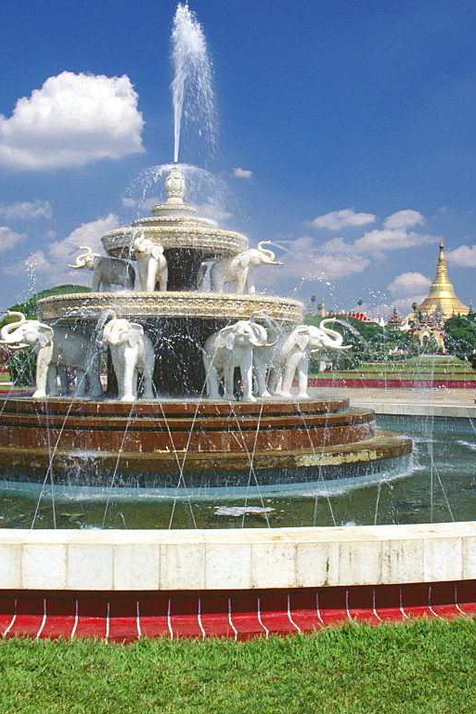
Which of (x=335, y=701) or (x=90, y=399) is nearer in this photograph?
(x=335, y=701)

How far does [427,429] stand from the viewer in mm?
18234

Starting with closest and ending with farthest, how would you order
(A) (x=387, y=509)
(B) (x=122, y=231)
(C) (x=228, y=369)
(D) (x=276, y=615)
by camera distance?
(D) (x=276, y=615) → (A) (x=387, y=509) → (C) (x=228, y=369) → (B) (x=122, y=231)

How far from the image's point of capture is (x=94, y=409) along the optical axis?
10296 millimetres

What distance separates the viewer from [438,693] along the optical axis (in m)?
4.03

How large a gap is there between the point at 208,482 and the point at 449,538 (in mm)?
4630

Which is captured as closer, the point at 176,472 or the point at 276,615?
the point at 276,615

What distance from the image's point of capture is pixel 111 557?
478 cm

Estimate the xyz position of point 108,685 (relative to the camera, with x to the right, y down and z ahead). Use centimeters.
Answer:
(-72, 181, 402)

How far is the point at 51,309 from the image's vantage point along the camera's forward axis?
1342 cm

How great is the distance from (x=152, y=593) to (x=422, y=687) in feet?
5.94

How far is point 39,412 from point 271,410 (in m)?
3.39

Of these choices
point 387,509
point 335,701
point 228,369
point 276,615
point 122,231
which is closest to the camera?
point 335,701

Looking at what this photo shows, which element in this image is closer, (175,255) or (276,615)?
(276,615)

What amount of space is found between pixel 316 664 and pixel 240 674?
0.47 m

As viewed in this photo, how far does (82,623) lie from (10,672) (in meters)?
0.76

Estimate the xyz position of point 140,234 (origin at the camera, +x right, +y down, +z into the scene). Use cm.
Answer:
(-195, -245, 1419)

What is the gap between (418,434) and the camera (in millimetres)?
17021

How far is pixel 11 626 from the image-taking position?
484cm

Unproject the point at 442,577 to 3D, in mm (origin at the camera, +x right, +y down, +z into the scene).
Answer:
(1423, 1538, 5099)

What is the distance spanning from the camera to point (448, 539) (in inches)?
200

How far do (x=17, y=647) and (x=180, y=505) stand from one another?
421cm

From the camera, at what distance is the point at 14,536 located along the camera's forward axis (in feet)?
16.7
